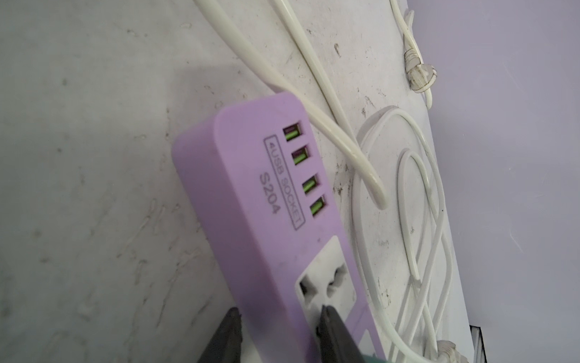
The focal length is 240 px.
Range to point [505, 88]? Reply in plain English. Looking through the camera, point [505, 88] is about 0.403 m away.
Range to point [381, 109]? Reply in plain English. Looking through the camera, point [381, 109] is about 0.257 m away.
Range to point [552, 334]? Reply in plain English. Looking through the camera, point [552, 334] is about 0.439 m away.
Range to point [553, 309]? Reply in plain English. Looking through the camera, point [553, 309] is about 0.429 m away.
